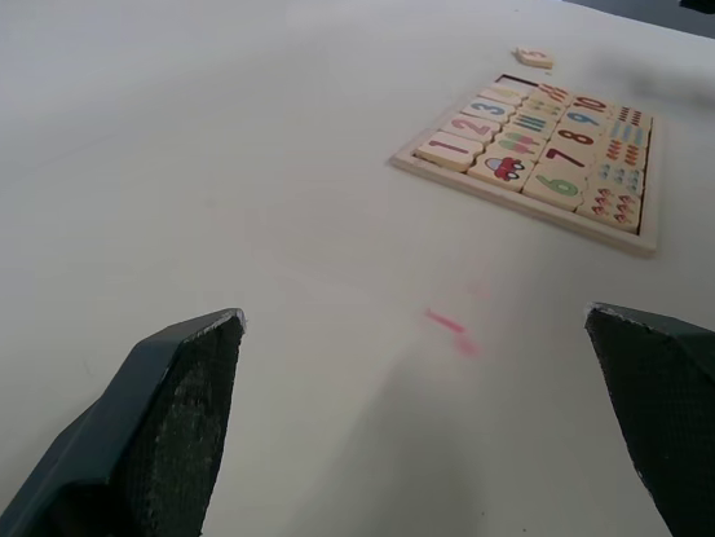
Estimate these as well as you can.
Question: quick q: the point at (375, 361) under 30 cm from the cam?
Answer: yes

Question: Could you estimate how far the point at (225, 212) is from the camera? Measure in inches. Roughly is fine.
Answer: ~8 in

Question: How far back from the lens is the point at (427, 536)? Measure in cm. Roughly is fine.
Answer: ~12 cm

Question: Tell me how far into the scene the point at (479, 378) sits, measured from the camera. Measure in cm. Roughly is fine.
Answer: ~15 cm

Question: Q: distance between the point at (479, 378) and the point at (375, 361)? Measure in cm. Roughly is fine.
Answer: ~3 cm

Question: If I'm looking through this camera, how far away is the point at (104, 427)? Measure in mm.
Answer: ~60 mm

